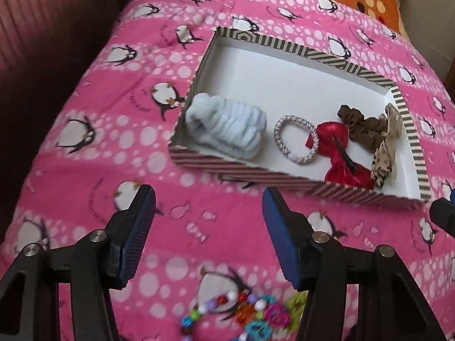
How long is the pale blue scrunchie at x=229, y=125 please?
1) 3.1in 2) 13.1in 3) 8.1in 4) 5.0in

1

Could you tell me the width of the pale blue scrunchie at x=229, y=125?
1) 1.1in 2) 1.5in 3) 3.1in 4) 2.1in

4

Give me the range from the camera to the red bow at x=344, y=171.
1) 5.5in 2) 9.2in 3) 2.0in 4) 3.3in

2

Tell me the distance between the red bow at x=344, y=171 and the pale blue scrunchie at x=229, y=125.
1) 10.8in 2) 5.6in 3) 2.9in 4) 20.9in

2

